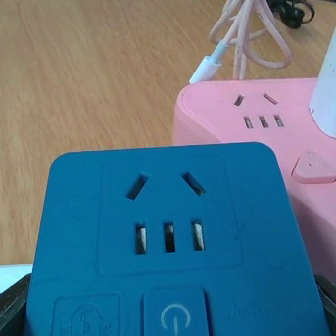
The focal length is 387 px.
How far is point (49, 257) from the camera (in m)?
0.081
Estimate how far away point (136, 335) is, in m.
0.071
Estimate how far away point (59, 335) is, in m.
0.071
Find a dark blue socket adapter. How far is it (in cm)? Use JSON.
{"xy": [169, 262], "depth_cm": 8.0}
